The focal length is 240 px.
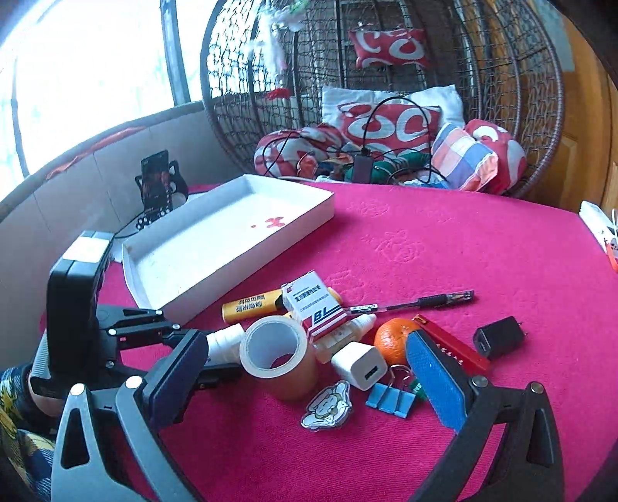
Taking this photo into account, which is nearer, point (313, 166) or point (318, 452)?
point (318, 452)

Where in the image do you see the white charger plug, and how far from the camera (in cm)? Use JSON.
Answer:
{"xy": [359, 365], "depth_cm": 14.6}

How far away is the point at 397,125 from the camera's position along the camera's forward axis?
695mm

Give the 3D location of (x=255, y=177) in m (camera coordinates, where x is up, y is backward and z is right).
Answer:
(0.176, -0.470, -0.106)

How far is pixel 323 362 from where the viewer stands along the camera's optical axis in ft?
0.594

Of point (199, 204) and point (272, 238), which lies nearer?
point (272, 238)

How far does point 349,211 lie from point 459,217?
180 millimetres

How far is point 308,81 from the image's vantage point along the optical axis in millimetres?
784

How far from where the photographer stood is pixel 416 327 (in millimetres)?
165

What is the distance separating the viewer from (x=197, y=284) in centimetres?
23.2

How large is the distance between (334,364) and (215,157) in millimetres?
852

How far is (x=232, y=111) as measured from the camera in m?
0.604

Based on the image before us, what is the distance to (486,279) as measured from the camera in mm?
211

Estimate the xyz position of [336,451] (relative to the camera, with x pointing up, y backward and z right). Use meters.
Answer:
(-0.132, -0.126, 0.021)

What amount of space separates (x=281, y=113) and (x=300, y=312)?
831 millimetres

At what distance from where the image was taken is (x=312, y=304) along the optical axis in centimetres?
18.8

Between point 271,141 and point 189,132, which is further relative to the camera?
point 189,132

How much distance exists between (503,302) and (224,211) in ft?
1.579

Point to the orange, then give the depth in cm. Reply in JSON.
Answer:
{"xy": [392, 338], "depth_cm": 16.1}
